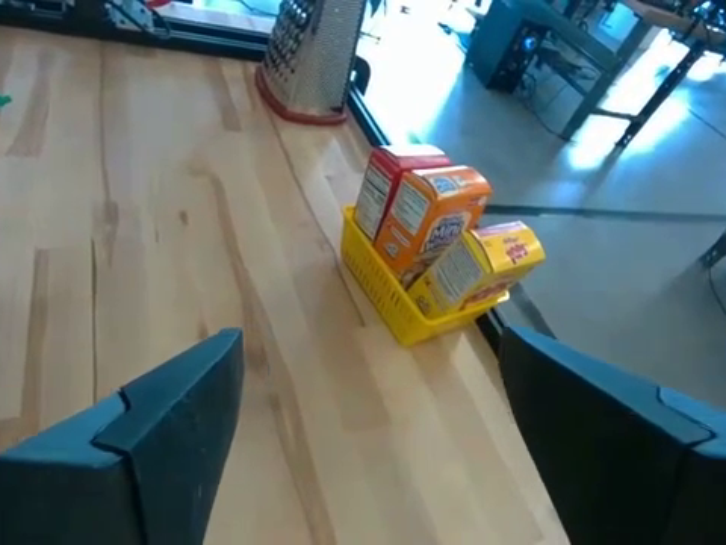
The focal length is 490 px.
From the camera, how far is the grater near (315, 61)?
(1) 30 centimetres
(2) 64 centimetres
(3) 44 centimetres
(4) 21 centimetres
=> 2
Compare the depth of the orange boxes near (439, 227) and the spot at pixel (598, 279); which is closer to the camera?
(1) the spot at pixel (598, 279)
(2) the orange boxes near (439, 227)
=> 2
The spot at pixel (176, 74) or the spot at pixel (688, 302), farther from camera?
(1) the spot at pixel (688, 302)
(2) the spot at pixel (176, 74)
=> 1
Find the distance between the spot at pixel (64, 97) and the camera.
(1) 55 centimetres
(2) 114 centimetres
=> 1
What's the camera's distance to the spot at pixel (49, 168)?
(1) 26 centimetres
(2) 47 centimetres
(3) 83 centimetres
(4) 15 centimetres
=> 2
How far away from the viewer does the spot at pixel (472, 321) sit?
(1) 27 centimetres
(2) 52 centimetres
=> 2
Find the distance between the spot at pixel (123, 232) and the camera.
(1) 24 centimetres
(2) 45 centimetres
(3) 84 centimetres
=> 2
